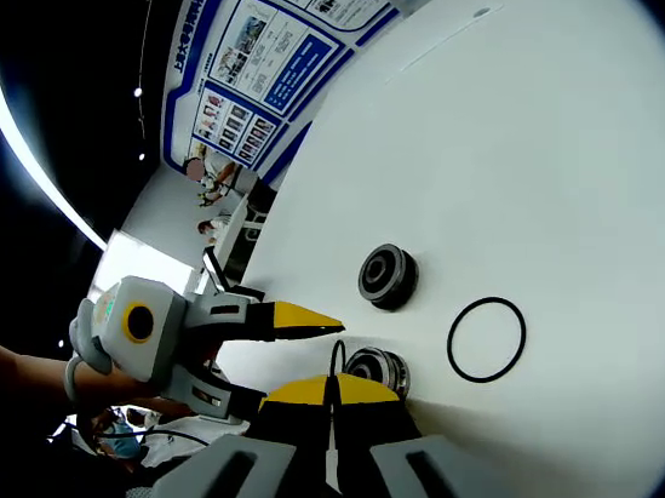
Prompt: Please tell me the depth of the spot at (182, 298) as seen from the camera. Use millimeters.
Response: 180 mm

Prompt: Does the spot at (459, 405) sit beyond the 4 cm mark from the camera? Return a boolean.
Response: true

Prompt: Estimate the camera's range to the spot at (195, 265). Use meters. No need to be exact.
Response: 3.78 m

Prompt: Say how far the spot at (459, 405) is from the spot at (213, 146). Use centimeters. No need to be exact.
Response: 385 cm

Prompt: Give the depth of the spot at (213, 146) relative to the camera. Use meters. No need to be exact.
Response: 3.16 m

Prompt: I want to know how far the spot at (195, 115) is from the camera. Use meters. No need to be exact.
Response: 2.67 m

